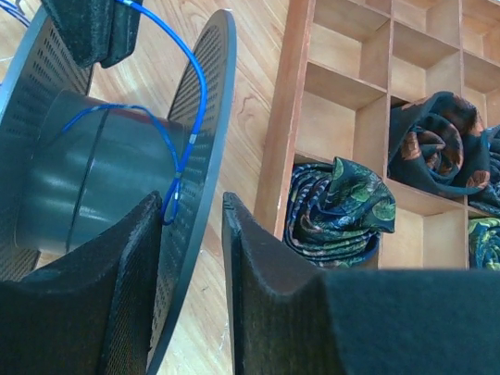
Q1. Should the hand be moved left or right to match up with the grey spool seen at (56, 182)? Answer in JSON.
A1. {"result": "left"}

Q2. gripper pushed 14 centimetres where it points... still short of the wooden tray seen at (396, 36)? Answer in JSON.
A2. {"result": true}

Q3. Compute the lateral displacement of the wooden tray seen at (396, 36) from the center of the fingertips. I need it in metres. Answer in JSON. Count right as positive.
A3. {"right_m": 0.196}

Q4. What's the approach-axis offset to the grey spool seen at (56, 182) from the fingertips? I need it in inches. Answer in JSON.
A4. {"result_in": 0.4}

